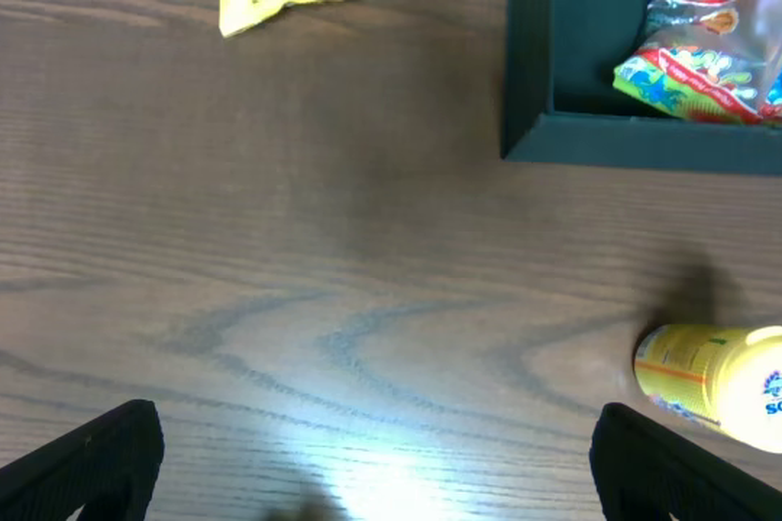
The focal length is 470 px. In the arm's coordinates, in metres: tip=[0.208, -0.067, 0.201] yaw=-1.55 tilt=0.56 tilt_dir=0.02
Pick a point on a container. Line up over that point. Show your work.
Container: at (740, 378)
Going straight down, the gripper lands at: (370, 346)
Error right in the image ≈ 0.170 m
Error up in the image ≈ -0.008 m
Image right, in the arm's axes = (cos(yaw), sin(yaw)) = (cos(-1.55), sin(-1.55)) = (0.021, -1.000)
Image up, in the arm's axes = (-sin(yaw), cos(yaw)) = (1.000, 0.021)
Move = error right × image right + error up × image up = 0.170 × (0.021, -1.000) + (-0.008) × (1.000, 0.021) = (-0.004, -0.170) m
Target = tip + move = (0.208, -0.067) + (-0.004, -0.170) = (0.204, -0.237) m
Length of the move = √((-0.004)² + (-0.170)²) = 0.170 m
Lined up before the move (within 0.02 m)? 0.170 ≥ 0.02, so no
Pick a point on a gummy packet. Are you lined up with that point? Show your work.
Gummy packet: at (719, 71)
Going straight down, the gripper lands at: (370, 346)
Error right in the image ≈ 0.198 m
Error up in the image ≈ 0.160 m
Image right, in the arm's axes = (cos(yaw), sin(yaw)) = (cos(-1.55), sin(-1.55)) = (0.021, -1.000)
Image up, in the arm's axes = (-sin(yaw), cos(yaw)) = (1.000, 0.021)
Move = error right × image right + error up × image up = 0.198 × (0.021, -1.000) + 0.160 × (1.000, 0.021) = (0.164, -0.195) m
Target = tip + move = (0.208, -0.067) + (0.164, -0.195) = (0.372, -0.262) m
Length of the move = √(0.164² + (-0.195)²) = 0.255 m
Lined up (within 0.02 m)? 0.255 ≥ 0.02, so no
